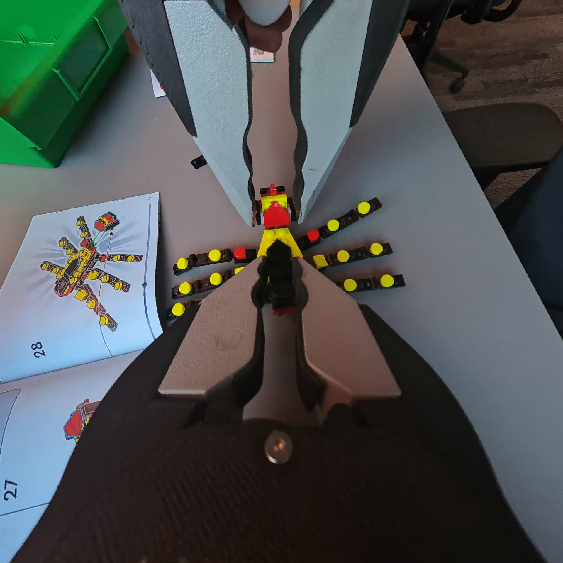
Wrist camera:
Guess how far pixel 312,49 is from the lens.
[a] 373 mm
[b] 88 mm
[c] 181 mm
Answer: b
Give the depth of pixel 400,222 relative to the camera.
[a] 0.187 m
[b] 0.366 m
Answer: a
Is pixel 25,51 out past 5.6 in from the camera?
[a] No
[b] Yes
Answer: b
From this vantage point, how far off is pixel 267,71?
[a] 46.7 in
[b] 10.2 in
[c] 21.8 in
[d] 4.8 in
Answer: b
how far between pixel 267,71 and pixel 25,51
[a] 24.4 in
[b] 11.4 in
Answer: b
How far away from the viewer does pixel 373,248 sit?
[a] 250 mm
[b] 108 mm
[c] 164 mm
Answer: c
